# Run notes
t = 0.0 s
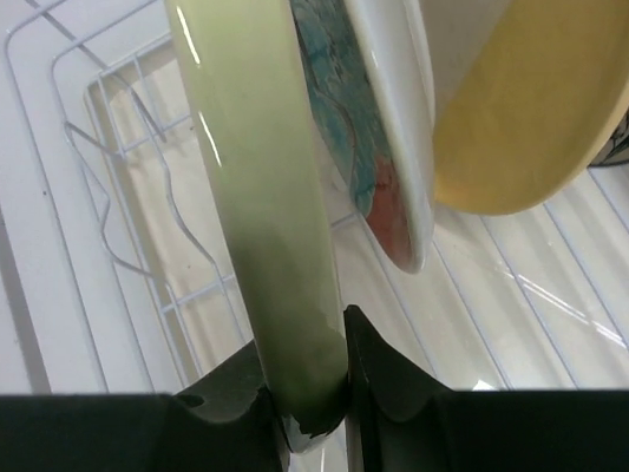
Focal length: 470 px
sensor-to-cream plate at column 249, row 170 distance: 7.0 centimeters.
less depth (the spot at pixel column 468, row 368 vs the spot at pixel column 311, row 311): The spot at pixel column 311, row 311.
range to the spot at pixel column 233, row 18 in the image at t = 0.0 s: 6.4 centimeters.
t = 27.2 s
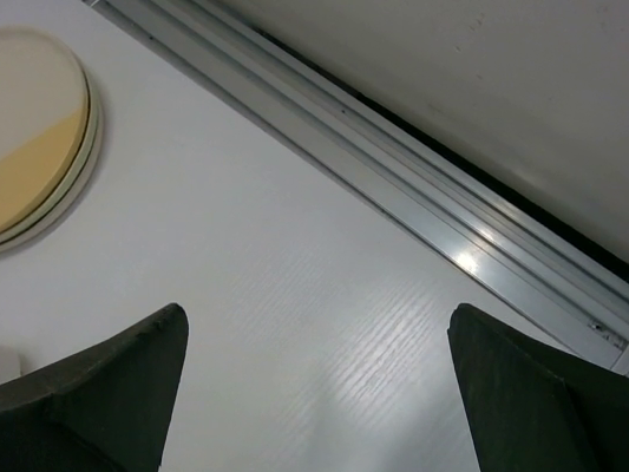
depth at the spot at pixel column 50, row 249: 36.4 centimeters.
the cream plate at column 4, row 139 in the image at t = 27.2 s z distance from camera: 39.6 centimeters.
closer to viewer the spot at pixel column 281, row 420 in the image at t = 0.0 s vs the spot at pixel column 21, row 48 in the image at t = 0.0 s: The spot at pixel column 281, row 420 in the image at t = 0.0 s.
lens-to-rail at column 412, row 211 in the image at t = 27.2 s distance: 33.3 centimeters.
